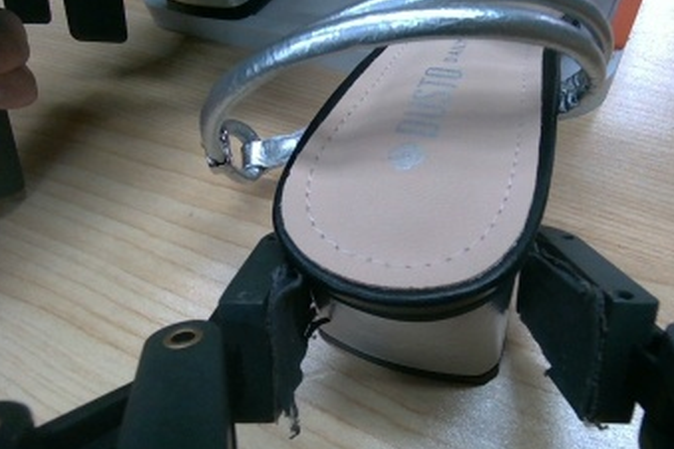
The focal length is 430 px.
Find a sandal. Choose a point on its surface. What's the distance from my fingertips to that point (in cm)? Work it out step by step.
Where the fingertips would meet: at (412, 265), depth ≈ 11.2 cm
Sandal: at (412, 187), depth ≈ 7.2 cm
Forward = object depth - fingertip depth = 7.2 - 11.2 = -4.0 cm
Right of the fingertips ≈ -0.3 cm
Down from the fingertips ≈ -1.6 cm
Straight-line distance = sqrt(forward^2 + right^2 + down^2) = sqrt((-4.0)^2 + (-0.3)^2 + (-1.6)^2) = 4.3 cm
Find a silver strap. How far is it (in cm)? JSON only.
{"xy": [392, 18], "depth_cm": 6.2}
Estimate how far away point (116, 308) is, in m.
0.135
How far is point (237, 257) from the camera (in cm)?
14.1
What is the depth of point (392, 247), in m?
0.066
